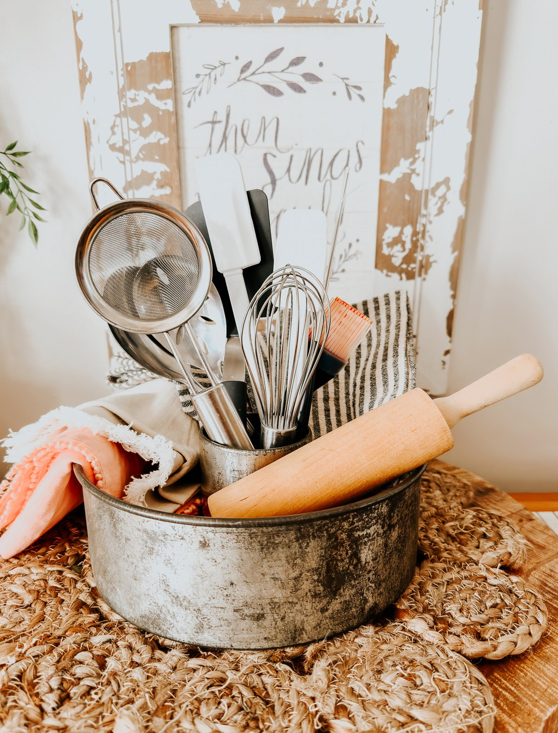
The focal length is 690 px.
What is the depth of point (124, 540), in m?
0.501
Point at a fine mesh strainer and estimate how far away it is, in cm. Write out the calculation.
Position in the image: (155, 288)
Edges: (95, 178), (238, 446)
Span in pixels = √((238 - 95)² + (446 - 178)²) = 304 px
Real span ≈ 24.2 cm
Distance from the camera = focal length × real span / span in pixels = 690 × 24.2 / 304 = 54.9 cm
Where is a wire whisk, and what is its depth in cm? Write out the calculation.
Position in the image: (284, 347)
Edges: (273, 446), (293, 268)
Span in pixels = √((293 - 273)² + (446 - 268)²) = 179 px
Real span ≈ 15.1 cm
Distance from the camera = focal length × real span / span in pixels = 690 × 15.1 / 179 = 58.2 cm
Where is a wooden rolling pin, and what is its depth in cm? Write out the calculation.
Position in the image: (368, 448)
Edges: (213, 515), (542, 369)
Span in pixels = √((542 - 213)² + (515 - 369)²) = 360 px
Real span ≈ 27.7 cm
Distance from the camera = focal length × real span / span in pixels = 690 × 27.7 / 360 = 53.1 cm
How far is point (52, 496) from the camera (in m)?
0.585
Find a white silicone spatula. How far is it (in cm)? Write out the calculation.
Position in the image: (228, 227)
Edges: (217, 155), (261, 414)
Span in pixels = √((261 - 217)² + (414 - 155)²) = 263 px
Real span ≈ 22.9 cm
Distance from the camera = focal length × real span / span in pixels = 690 × 22.9 / 263 = 60.1 cm
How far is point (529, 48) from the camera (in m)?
0.760
